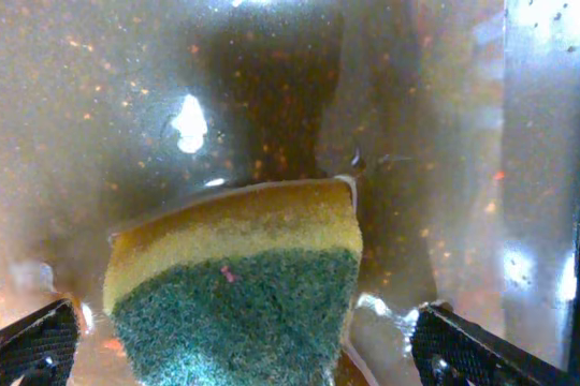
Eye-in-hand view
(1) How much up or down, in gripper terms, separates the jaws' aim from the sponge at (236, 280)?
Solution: It's 25 millimeters up.
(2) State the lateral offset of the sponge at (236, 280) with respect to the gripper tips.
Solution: 1 millimeter to the left or so.
